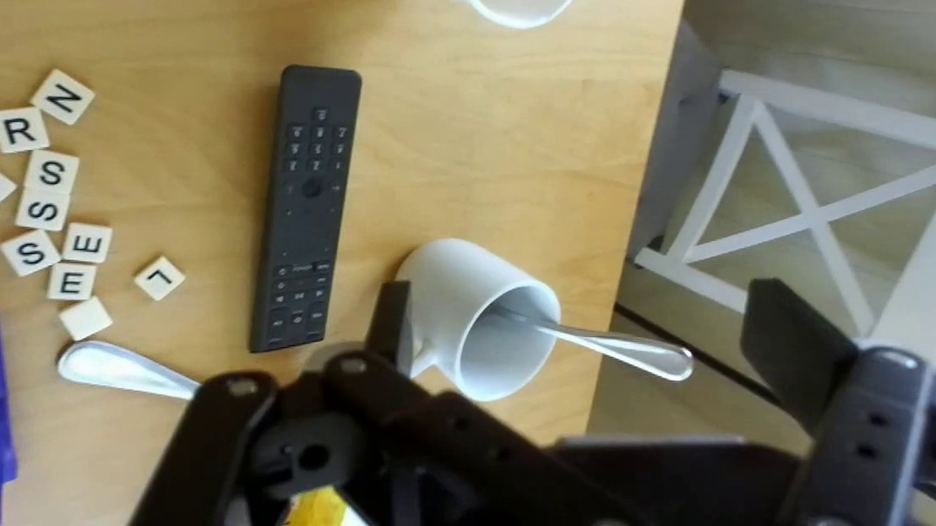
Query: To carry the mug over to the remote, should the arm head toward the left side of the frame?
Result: yes
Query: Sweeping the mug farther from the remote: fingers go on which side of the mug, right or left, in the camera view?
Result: left
